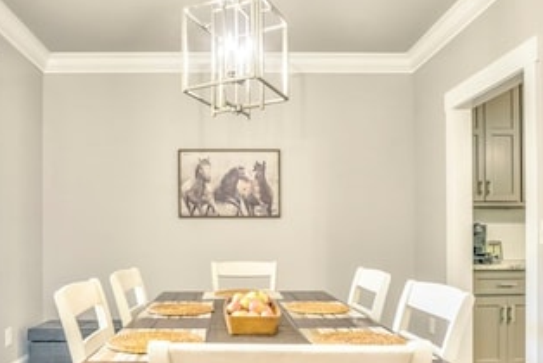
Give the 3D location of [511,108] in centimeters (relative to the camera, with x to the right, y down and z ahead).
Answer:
(180, -53, 418)

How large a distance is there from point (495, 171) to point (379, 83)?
116cm

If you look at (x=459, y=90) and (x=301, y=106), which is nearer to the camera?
(x=459, y=90)

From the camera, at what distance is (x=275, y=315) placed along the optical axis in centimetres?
170

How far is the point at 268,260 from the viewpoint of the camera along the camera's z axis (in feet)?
13.9

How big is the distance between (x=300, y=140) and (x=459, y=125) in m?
1.22

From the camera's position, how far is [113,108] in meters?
4.29

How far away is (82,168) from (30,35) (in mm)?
1049

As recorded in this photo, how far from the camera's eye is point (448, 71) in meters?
3.82

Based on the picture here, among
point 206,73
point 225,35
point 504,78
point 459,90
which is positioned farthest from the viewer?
point 206,73

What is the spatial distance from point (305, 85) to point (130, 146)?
1.52 metres

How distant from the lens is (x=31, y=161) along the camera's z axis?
12.9 feet

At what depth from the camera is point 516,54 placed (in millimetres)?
2941

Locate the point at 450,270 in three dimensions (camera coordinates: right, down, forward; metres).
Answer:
(1.25, 0.64, 3.71)

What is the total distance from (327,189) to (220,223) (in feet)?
3.05

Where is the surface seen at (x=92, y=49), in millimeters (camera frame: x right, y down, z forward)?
(-1400, -1013, 4118)

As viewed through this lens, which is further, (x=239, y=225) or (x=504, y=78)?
(x=239, y=225)

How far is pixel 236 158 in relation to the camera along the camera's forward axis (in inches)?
169

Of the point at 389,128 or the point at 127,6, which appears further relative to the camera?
the point at 389,128

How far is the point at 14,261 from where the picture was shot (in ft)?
11.7

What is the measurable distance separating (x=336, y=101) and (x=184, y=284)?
1.96 meters

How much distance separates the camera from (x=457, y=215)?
12.3 feet

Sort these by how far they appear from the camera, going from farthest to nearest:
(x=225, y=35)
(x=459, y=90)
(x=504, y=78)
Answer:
1. (x=459, y=90)
2. (x=504, y=78)
3. (x=225, y=35)
